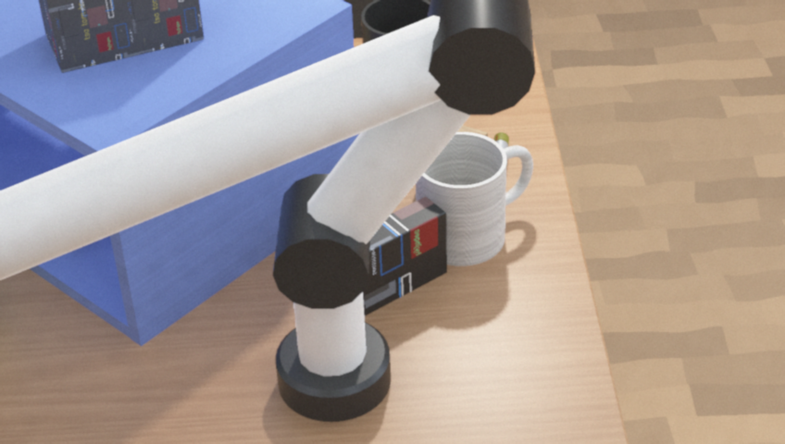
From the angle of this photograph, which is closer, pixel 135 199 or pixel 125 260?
pixel 135 199

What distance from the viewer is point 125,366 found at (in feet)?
3.995

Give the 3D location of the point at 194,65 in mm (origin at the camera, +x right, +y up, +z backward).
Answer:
(-156, 124, -1197)

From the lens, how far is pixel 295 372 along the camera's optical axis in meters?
1.158

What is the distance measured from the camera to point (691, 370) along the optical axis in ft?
6.944

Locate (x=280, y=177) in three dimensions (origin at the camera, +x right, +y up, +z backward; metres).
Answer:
(-0.094, 0.038, -1.283)

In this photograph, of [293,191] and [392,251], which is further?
[392,251]

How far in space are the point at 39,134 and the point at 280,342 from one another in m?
0.398

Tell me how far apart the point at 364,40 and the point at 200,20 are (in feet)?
0.817

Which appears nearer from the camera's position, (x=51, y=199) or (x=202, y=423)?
(x=51, y=199)

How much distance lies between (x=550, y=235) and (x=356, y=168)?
33.6cm

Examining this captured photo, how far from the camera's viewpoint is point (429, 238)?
125.3 centimetres

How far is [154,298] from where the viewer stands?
122.2cm

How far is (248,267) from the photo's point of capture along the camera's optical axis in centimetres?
130.1

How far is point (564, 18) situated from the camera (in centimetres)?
282.3

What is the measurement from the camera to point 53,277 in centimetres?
128.7

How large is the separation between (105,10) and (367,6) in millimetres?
331
